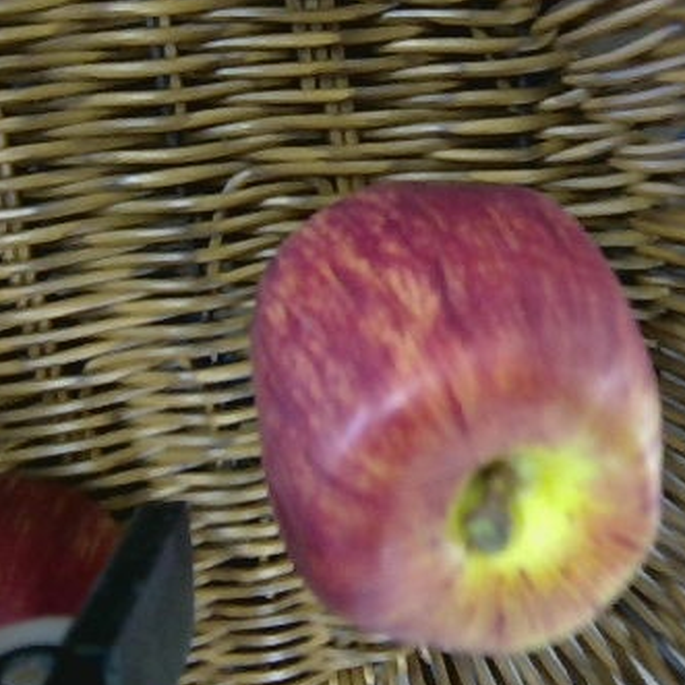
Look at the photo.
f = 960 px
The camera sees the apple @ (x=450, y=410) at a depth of 125 millimeters.
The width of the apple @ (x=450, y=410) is 58 millimeters.
